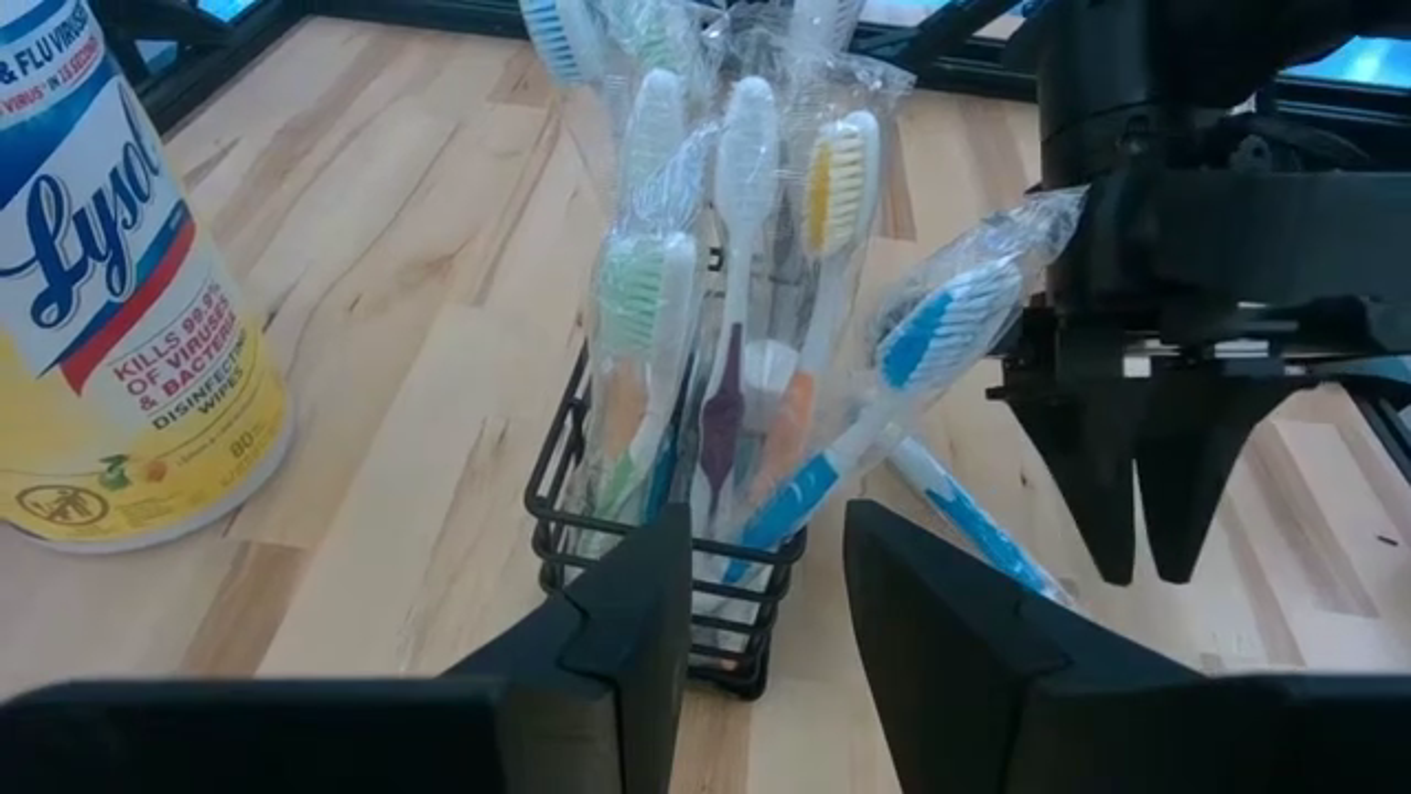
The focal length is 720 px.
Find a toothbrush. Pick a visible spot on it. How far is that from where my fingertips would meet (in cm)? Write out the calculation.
Where the fingertips would meet: at (776, 528), depth ~ 11.0 cm
Toothbrush: at (746, 155), depth ~ 15.2 cm
Ahead = object depth - fingertip depth = 15.2 - 11.0 = 4.2 cm
Right of the fingertips ~ -0.2 cm
Down from the fingertips ~ -7.2 cm
Straight-line distance = sqrt(ahead**2 + right**2 + down**2) = sqrt(4.2**2 + (-0.2)**2 + (-7.2)**2) = 8.3 cm
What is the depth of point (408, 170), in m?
0.456
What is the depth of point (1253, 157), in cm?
22.3
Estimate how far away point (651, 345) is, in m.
0.163
